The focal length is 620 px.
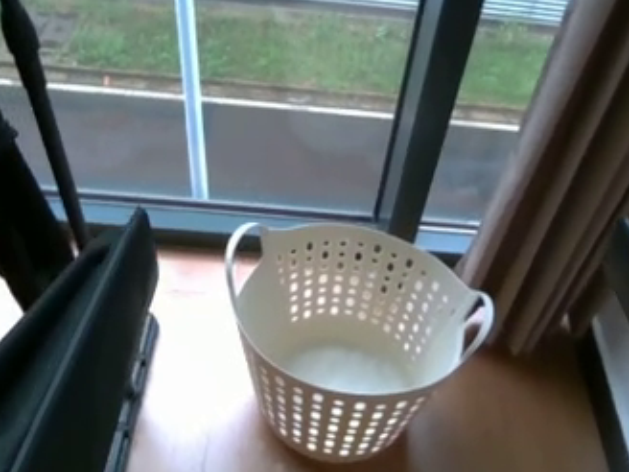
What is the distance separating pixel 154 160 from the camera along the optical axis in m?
1.520

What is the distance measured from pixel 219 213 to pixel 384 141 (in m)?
0.445

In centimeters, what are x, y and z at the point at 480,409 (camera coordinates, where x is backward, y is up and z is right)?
(-128.1, -36.8, 35.4)

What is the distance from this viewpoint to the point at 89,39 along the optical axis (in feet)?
4.291

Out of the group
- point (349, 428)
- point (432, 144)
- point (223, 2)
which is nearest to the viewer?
point (432, 144)

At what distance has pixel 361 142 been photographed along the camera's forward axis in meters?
1.466

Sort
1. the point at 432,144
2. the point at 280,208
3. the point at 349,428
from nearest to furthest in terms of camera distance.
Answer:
the point at 432,144 → the point at 349,428 → the point at 280,208

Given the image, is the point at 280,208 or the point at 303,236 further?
the point at 280,208

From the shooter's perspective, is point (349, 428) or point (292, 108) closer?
point (349, 428)

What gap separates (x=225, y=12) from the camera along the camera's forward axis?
1262 millimetres

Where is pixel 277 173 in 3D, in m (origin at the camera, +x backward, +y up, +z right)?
(-1.539, 0.152, -0.089)

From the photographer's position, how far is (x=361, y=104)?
1.394 meters

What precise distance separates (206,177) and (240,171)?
0.293 feet

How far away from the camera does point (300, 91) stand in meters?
1.378

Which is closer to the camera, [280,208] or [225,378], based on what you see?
[225,378]

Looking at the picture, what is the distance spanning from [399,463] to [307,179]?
0.714m

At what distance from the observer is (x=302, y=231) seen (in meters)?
1.163

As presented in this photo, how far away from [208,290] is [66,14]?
654 mm

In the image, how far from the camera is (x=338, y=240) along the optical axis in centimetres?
120.8

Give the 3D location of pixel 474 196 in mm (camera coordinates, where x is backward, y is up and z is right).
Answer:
(-1476, 93, 386)

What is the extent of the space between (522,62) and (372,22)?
30.4 cm

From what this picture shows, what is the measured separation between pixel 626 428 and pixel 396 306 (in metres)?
0.509

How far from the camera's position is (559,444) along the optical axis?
1.236 m
